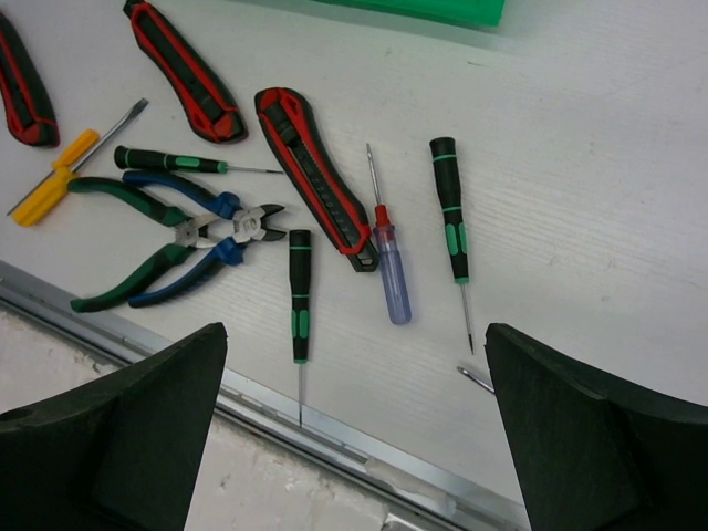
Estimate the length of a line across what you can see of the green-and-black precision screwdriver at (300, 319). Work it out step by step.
Actual size ≈ 14.5 cm
Edge pixels: (300, 230), (300, 426)
Apparent size = 426 − 230 = 196 px
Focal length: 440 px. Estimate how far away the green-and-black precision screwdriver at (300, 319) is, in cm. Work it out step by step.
Depth = focal length × actual size ÷ apparent size = 440 × 14.5 ÷ 196 = 32.6 cm
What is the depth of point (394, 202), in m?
0.309
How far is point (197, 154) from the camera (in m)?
0.349
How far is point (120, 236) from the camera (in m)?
0.365
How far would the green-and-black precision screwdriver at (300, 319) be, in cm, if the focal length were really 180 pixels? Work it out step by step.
Depth = focal length × actual size ÷ apparent size = 180 × 14.5 ÷ 196 = 13.3 cm
